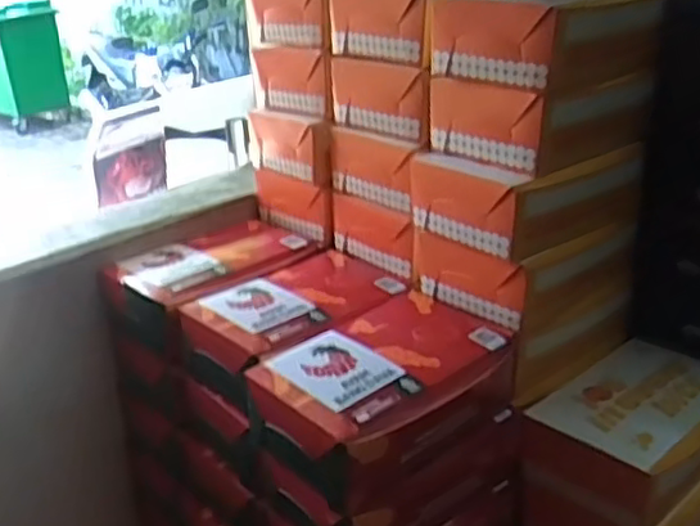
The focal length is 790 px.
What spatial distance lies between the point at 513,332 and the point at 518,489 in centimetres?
13.7

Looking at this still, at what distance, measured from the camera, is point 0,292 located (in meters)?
0.717

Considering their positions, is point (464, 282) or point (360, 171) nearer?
point (464, 282)

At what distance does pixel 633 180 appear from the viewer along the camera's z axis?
66.9 centimetres

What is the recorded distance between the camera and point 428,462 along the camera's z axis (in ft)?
1.851

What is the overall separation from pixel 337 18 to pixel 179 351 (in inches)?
12.62

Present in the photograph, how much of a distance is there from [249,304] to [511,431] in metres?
0.239

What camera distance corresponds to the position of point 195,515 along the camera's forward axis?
732mm

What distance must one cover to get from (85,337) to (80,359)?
0.023 meters

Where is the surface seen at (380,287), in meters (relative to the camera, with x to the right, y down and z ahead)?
(0.028, 0.021, 0.702)

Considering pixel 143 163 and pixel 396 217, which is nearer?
pixel 396 217

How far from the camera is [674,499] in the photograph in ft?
1.924

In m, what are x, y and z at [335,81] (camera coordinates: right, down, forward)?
(-0.013, -0.166, 0.714)

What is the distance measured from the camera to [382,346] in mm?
593

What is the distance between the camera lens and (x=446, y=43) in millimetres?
599

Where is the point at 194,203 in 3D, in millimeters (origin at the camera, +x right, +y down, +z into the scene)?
(-160, -61, 819)

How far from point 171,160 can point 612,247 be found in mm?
2076

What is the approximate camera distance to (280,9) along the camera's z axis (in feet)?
2.418

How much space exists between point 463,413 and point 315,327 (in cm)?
13.9

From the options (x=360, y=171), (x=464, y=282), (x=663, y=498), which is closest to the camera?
(x=663, y=498)

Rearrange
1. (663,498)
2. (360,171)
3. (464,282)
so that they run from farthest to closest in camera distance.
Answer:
(360,171), (464,282), (663,498)

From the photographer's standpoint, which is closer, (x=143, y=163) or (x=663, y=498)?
(x=663, y=498)

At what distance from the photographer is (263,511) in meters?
0.642
